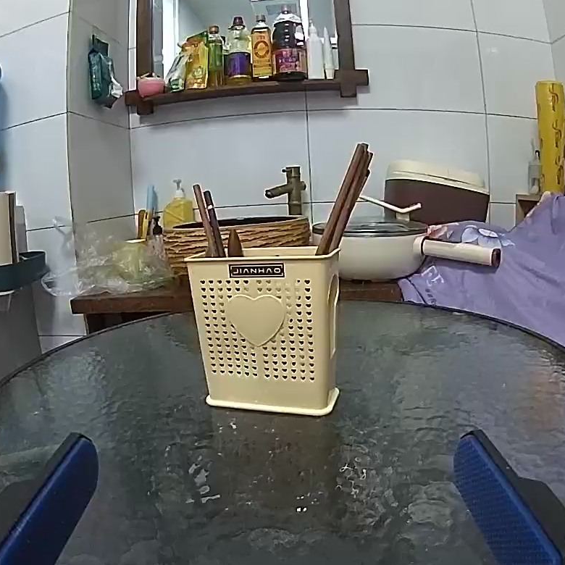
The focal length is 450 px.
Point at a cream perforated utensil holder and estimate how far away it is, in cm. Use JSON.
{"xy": [264, 306], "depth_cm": 40.9}
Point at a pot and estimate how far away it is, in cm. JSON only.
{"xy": [381, 251], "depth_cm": 95.4}
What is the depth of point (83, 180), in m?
1.099
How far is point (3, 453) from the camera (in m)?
0.362
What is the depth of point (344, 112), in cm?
130.6
